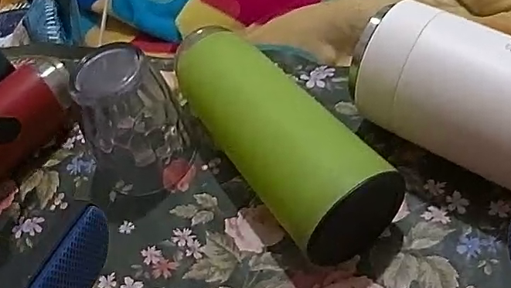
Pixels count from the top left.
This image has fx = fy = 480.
Input: the green bottle, width
Reply in plain English.
Output: Something like 0.059 m.
Input: Say the depth of the green bottle. Reply in plain English.
Output: About 0.224 m.
